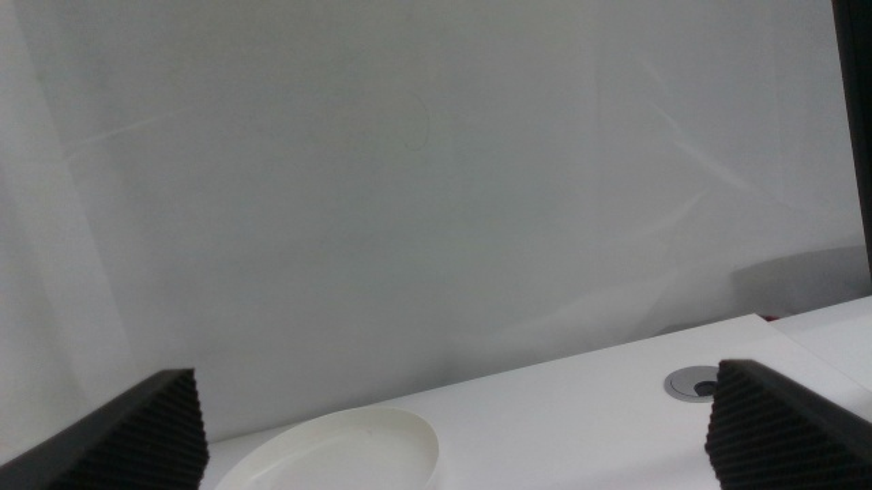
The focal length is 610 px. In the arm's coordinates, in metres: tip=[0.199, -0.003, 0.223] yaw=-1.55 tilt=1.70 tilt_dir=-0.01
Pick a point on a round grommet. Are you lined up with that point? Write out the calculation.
Round grommet: pixel (695, 385)
Spot straight below the gripper: below the picture
Gap right in the picture: about 0.164 m
Gap up in the picture: about 0.363 m
Picture right, in the arm's axes = (cos(yaw), sin(yaw)) = (cos(-1.55), sin(-1.55)) = (0.021, -1.000)
Picture up, in the arm's axes = (-sin(yaw), cos(yaw)) = (1.000, 0.021)
Move = gap right * picture right + gap up * picture up = 0.164 * (0.021, -1.000) + 0.363 * (1.000, 0.021) = (0.366, -0.156) m
New position = tip + move = (0.199, -0.003) + (0.366, -0.156) = (0.565, -0.159) m
Length of the move = sqrt(0.366^2 + (-0.156)^2) = 0.398 m
Lined up (within 0.02 m)? 0.398 >= 0.02, so no
